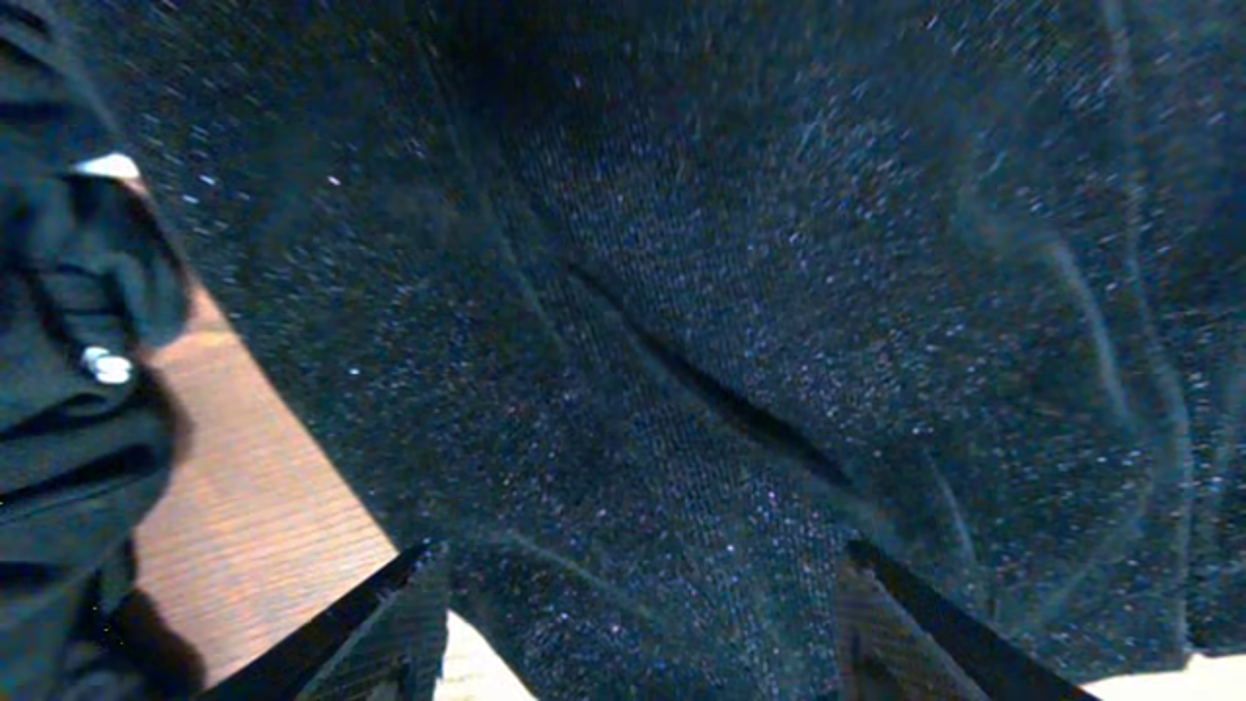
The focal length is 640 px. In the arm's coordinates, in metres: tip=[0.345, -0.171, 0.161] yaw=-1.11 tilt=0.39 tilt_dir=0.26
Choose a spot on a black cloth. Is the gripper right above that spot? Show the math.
Black cloth: pixel (711, 285)
Spot straight below the gripper: (595, 418)
Gap right in the picture: about 0.047 m
Gap up in the picture: about 0.049 m
Picture right, in the arm's axes = (cos(yaw), sin(yaw)) = (cos(-1.11), sin(-1.11)) = (0.445, -0.896)
Picture up, in the arm's axes = (-sin(yaw), cos(yaw)) = (0.896, 0.445)
Move = gap right * picture right + gap up * picture up = 0.047 * (0.445, -0.896) + 0.049 * (0.896, 0.445) = (0.065, -0.020) m
Goal = tip + move = (0.345, -0.171) + (0.065, -0.020) = (0.410, -0.191) m
Length of the move = sqrt(0.065^2 + (-0.020)^2) = 0.068 m
Lined up (within 0.02 m)? 0.068 >= 0.02, so no
